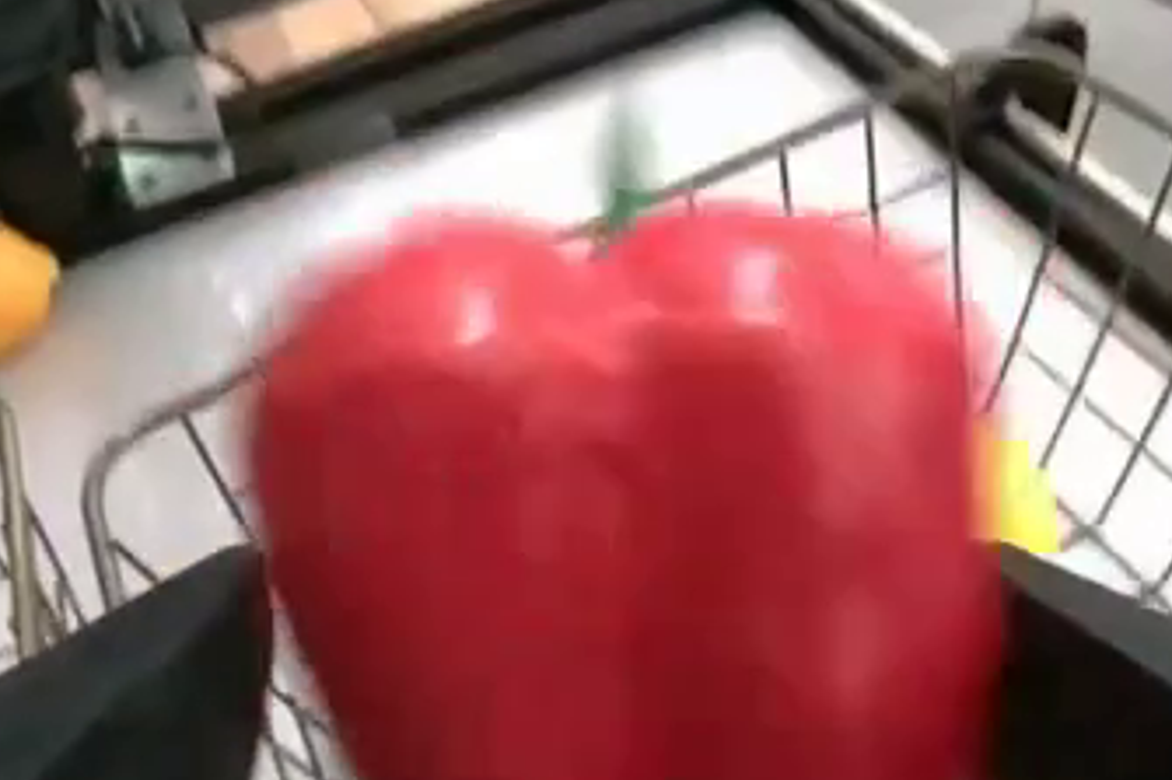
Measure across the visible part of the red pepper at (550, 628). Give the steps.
True span ≈ 5.9 cm
Opposite edges: (300, 643), (1002, 601)
Apparent span = sqrt((1002 - 300)^2 + (643 - 601)^2) = 703 px
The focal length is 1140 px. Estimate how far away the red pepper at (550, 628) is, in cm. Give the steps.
Distance = focal length * true span / apparent span = 1140 * 5.9 / 703 = 9.6 cm
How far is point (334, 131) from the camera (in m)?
0.564
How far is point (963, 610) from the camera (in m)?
0.090
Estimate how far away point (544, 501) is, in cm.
8.7
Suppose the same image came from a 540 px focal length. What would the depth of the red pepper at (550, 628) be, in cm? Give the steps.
Distance = focal length * true span / apparent span = 540 * 5.9 / 703 = 4.5 cm
